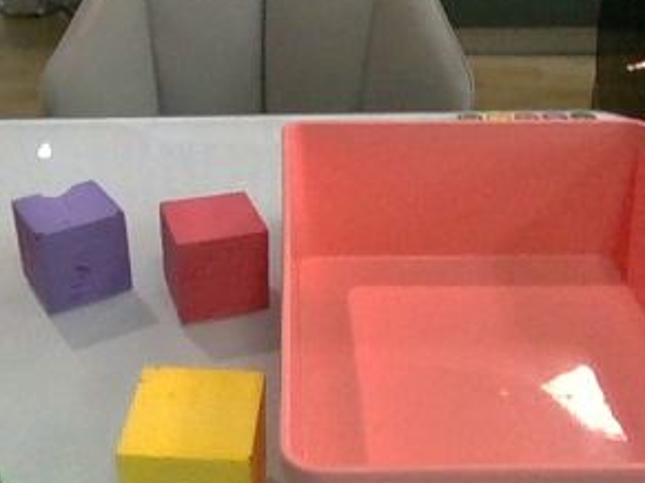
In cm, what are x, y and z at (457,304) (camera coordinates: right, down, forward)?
(8.8, 4.2, 59.3)

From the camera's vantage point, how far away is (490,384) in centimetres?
52.3

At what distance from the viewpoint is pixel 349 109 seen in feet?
3.449

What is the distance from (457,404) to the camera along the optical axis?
0.507 meters

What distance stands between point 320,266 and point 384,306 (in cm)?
6.2

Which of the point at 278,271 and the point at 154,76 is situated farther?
the point at 154,76

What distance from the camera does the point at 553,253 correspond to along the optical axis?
646 mm

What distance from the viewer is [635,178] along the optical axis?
613 millimetres

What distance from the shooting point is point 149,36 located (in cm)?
102.2

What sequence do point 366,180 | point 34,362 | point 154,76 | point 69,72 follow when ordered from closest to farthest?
1. point 34,362
2. point 366,180
3. point 69,72
4. point 154,76

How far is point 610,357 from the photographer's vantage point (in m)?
0.549

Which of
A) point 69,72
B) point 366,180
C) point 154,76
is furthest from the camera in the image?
point 154,76

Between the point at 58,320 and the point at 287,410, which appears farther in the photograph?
the point at 58,320

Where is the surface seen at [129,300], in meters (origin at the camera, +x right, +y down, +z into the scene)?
(-0.131, 0.040, 0.590)

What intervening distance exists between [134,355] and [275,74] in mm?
581

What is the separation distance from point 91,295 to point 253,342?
116 mm

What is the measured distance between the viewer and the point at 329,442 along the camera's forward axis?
479mm

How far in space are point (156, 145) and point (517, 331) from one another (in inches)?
15.61

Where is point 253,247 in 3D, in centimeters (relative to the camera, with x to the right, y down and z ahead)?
(-4.4, 0.3, 55.5)

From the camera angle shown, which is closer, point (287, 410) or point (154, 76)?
point (287, 410)

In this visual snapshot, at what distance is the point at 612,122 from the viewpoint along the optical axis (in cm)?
60.3

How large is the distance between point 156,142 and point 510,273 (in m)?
0.362

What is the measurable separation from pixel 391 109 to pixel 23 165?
1.419ft
